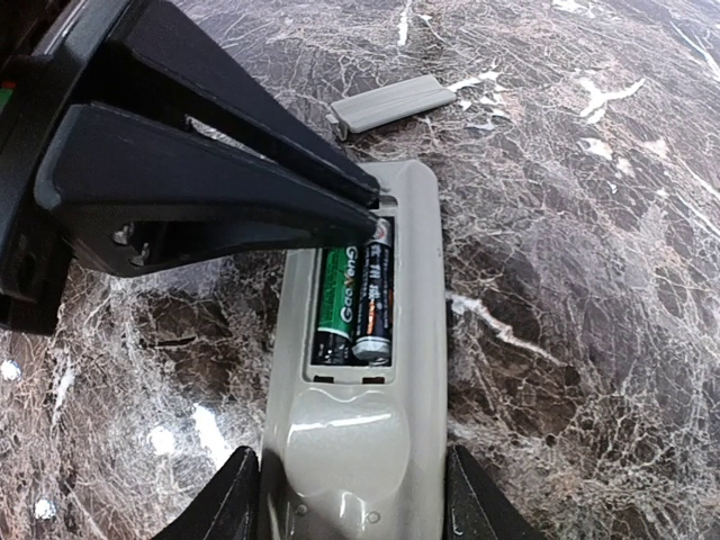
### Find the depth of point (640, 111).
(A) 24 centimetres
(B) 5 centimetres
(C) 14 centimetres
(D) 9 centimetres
(C) 14 centimetres

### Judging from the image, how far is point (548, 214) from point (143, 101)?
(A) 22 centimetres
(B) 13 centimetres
(B) 13 centimetres

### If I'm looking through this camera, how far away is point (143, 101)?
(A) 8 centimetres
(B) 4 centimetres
(A) 8 centimetres

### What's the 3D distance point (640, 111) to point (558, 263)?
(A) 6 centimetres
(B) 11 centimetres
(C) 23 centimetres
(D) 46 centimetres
(B) 11 centimetres

